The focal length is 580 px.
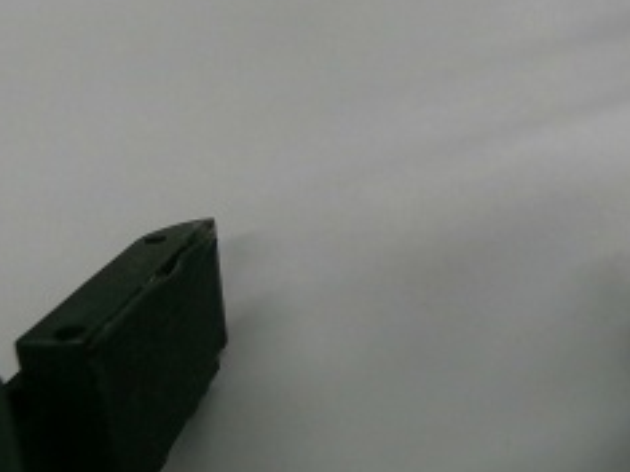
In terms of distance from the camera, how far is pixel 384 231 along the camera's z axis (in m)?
0.12

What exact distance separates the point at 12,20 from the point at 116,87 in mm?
40

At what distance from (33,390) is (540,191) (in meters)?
0.09

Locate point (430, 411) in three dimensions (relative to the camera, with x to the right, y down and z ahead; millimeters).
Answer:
(20, 30, 97)

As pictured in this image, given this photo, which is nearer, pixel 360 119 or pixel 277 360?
pixel 277 360

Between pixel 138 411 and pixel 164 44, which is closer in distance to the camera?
pixel 138 411

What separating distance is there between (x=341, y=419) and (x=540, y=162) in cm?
6.5

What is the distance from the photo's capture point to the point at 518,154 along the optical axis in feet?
0.39

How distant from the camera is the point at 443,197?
0.382 ft

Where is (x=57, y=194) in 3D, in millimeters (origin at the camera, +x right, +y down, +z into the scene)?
(-53, -9, 129)

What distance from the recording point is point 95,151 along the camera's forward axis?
133 mm

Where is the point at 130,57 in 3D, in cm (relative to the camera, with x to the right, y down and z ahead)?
(-4.4, -4.3, 14.6)

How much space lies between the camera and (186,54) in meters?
0.14

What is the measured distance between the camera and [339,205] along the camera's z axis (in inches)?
4.68

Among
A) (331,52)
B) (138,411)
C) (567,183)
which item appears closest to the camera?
(138,411)

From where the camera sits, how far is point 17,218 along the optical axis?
128mm

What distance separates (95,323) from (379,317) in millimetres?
53

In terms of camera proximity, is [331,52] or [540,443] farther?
[331,52]

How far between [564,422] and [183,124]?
0.10 m

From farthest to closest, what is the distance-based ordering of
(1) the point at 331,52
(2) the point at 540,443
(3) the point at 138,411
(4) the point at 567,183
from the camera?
1. (1) the point at 331,52
2. (4) the point at 567,183
3. (2) the point at 540,443
4. (3) the point at 138,411

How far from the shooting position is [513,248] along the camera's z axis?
10.9 centimetres

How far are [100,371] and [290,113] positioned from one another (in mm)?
80

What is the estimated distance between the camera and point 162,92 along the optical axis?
5.48 inches
